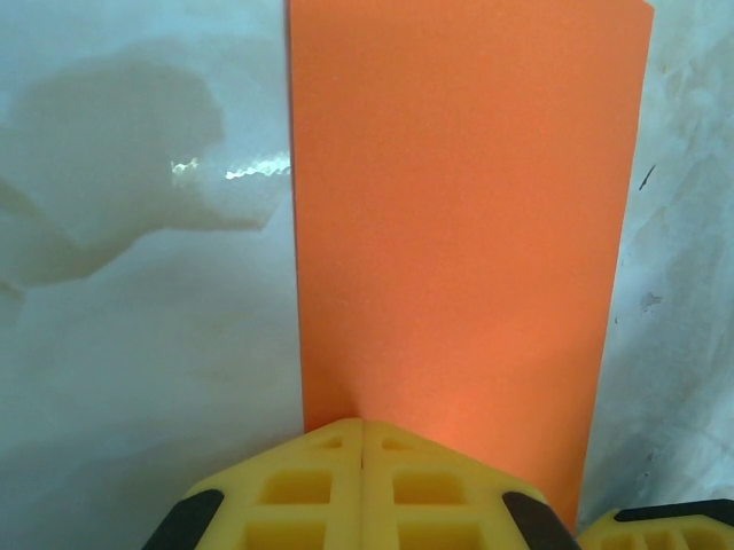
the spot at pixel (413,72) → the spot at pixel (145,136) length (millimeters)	48
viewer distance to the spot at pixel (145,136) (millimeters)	62
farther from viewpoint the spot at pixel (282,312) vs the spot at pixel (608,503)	spot at pixel (608,503)
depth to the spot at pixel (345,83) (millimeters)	76
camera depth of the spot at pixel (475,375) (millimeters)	110
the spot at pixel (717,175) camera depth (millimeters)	157
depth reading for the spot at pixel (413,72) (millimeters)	83
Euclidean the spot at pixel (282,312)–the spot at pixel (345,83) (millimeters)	41
